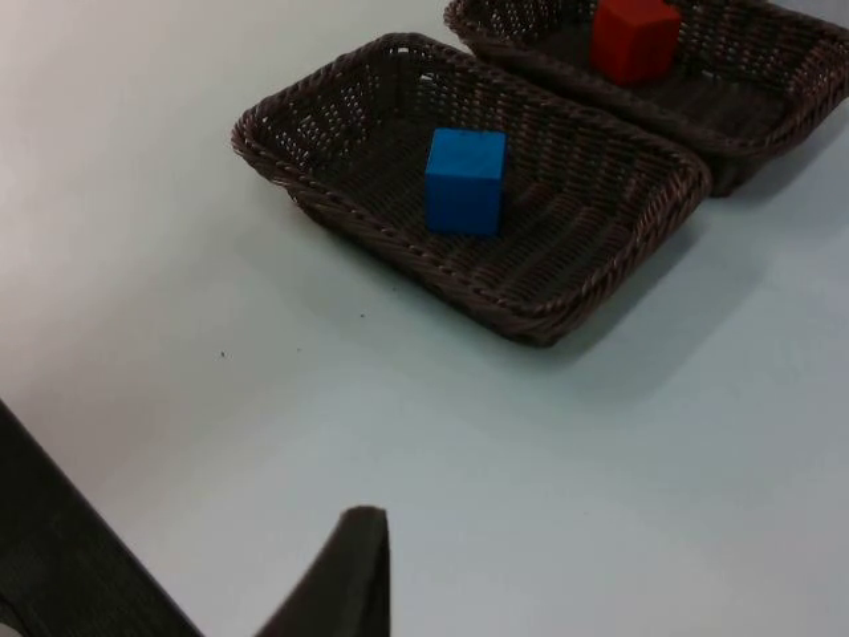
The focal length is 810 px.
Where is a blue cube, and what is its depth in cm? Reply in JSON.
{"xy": [464, 175], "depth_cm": 52.3}
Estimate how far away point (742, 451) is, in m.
0.454
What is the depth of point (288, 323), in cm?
52.7
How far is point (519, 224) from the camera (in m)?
0.564
